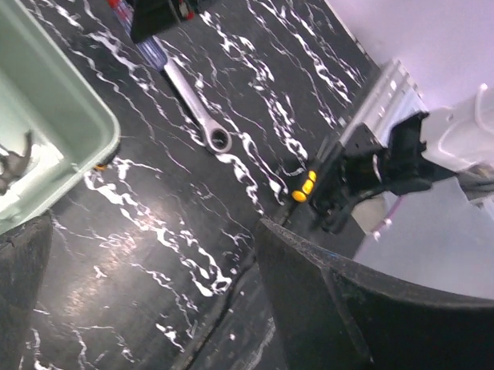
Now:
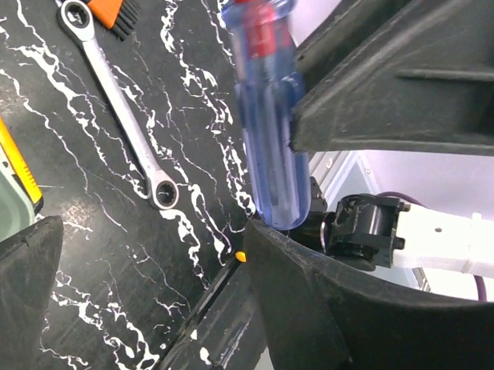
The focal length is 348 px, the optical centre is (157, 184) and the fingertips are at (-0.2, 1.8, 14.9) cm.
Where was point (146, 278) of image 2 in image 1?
[211, 211]
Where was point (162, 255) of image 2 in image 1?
[223, 192]
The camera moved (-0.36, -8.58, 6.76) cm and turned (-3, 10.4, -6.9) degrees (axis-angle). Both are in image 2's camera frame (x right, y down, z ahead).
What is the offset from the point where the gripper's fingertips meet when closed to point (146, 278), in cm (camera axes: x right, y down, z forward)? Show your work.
Same point in image 1: (211, 211)
Lens distortion: small
With the camera's turn undone = (211, 211) rotated by (3, -10.4, 6.9) degrees = (145, 195)
Shift in y = 195 - 278 = -83 px
Pixels from centre = 195 - 184 = 11 px
Depth = (focal length × move down - pixels from centre × move ahead) / shift = (348 × (-8.58) - 11 × 6.76) / (-83) = (-2985.84 - 74.36) / (-83) = -3060.2 / (-83) = 36.9 cm
Right of the camera = (x - centre x) × depth / focal length = (146 - 157) × 36.9 / 348 = -1.2 cm
Down from the camera = (y - centre y) × depth / focal length = (278 - 184) × 36.9 / 348 = 10.0 cm
From the fingertips = (right, down, depth) - fingertips = (-1.2, 10.0, 36.9) - (-0.2, 1.8, 14.9) = (-1.0, 8.2, 22.0) cm
Between the fingers? no
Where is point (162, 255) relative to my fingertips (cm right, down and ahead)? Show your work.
Same point in image 1: (223, 192)
Lens distortion: small
With the camera's turn undone = (223, 192) rotated by (3, -10.4, 6.9) degrees = (159, 178)
Shift in y = 178 - 255 = -77 px
Pixels from centre = 178 - 184 = -6 px
Depth = (focal length × move down - pixels from centre × move ahead) / shift = (348 × (-8.58) - (-6) × 6.76) / (-77) = (-2985.84 - (-40.56)) / (-77) = -2945.28 / (-77) = 38.3 cm
Right of the camera ≈ 0.7 cm
Down from the camera ≈ 7.8 cm
From the fingertips = (right, down, depth) - fingertips = (0.7, 7.8, 38.3) - (-0.2, 1.8, 14.9) = (0.9, 6.0, 23.4) cm
Between the fingers? no
